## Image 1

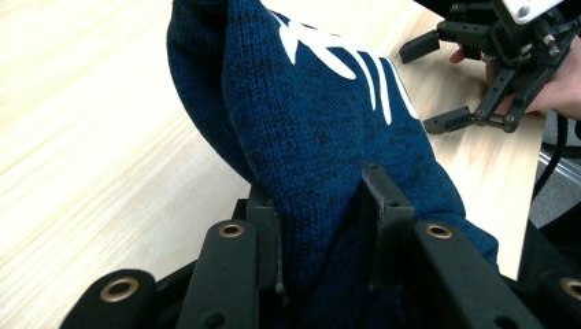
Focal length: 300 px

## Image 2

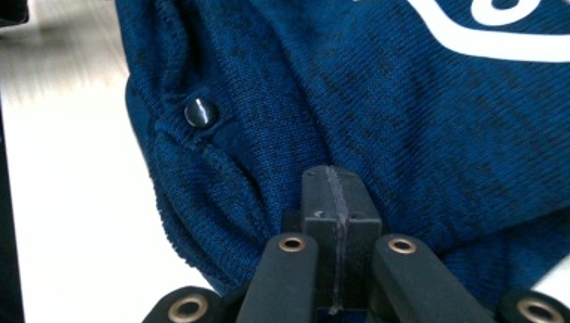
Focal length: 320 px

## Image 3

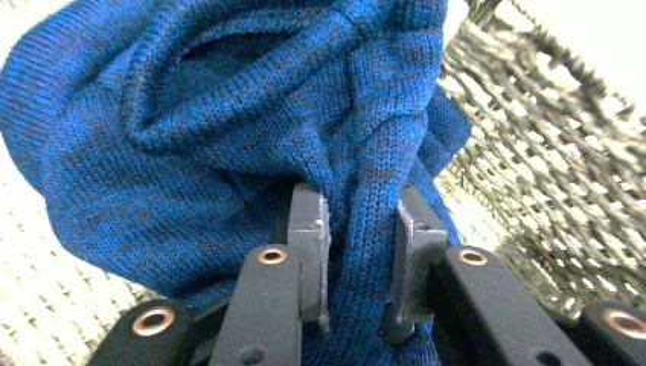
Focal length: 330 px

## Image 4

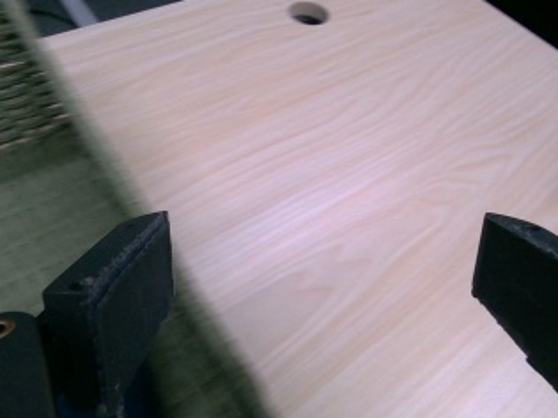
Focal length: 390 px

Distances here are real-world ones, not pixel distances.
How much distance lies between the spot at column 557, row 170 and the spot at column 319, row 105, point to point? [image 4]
24.4 cm
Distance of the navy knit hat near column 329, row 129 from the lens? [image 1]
9.4 cm
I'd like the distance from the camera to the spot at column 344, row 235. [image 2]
7.8 cm
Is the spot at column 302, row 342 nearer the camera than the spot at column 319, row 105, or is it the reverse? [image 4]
the spot at column 302, row 342
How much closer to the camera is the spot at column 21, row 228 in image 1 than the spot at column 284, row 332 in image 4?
6.8 cm
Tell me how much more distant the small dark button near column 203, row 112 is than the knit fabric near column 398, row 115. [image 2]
4.4 cm
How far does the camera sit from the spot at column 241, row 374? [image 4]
13.8 cm
